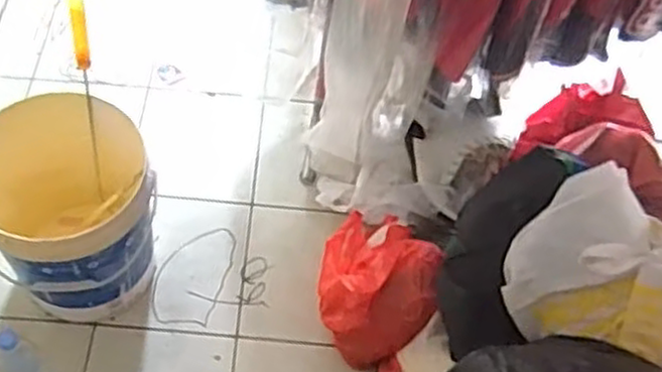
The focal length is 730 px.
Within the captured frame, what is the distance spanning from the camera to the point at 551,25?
126.6 centimetres

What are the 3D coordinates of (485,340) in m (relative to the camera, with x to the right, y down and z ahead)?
(0.254, 0.256, 1.221)

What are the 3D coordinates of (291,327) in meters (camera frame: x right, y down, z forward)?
(-0.082, 0.293, 1.506)

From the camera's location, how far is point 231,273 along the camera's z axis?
1566 mm

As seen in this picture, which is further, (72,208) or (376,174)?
(376,174)

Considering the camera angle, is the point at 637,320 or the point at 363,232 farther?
the point at 363,232

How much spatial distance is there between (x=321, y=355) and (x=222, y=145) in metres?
0.576

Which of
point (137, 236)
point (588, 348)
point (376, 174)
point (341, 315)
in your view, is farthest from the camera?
point (376, 174)

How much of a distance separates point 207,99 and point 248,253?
436 mm

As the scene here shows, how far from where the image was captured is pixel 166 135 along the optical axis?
5.673 feet

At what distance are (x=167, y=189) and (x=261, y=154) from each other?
237 millimetres

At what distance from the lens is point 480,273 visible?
1238mm

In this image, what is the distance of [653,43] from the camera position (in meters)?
1.977

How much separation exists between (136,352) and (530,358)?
0.759 metres

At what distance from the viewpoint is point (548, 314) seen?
1175 millimetres

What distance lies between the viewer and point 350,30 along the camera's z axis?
52.56 inches

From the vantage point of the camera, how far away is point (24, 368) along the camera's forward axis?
4.012ft

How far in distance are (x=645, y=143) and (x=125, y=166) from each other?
0.977 metres

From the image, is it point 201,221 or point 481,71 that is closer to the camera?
point 481,71

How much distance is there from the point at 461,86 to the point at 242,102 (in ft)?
1.979

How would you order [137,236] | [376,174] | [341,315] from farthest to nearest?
[376,174] > [341,315] > [137,236]

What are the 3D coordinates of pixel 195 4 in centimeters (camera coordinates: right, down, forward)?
(-41.0, -54.8, 222.3)

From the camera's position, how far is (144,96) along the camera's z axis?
5.804 ft
